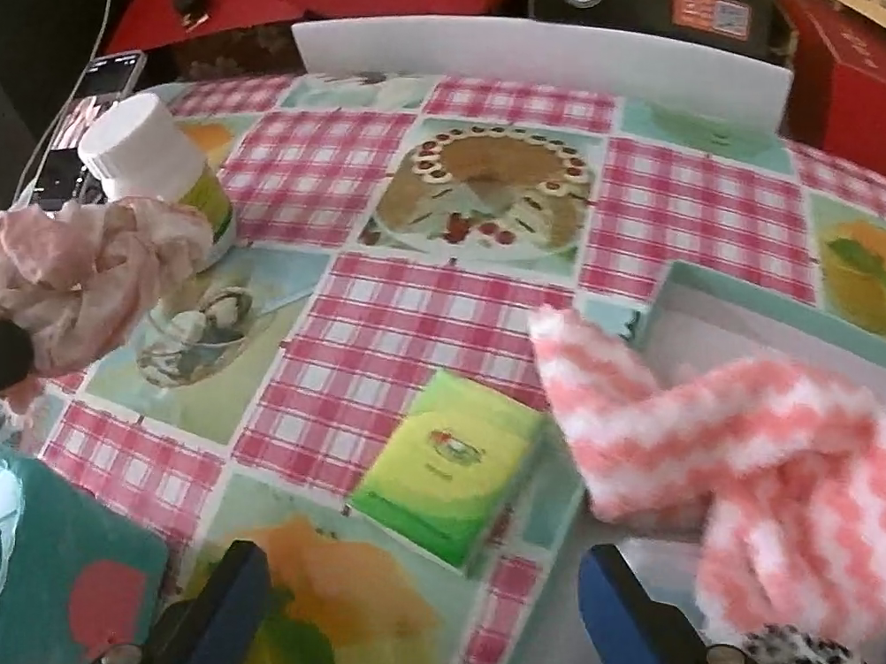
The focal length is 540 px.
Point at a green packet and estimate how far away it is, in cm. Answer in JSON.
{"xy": [454, 471], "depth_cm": 18.4}
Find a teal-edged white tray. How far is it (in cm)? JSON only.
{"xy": [851, 330], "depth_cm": 17.5}
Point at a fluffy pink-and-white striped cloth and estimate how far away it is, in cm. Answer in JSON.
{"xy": [745, 471], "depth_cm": 14.9}
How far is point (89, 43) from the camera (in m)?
0.48
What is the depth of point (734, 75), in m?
0.28
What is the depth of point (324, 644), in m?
0.19
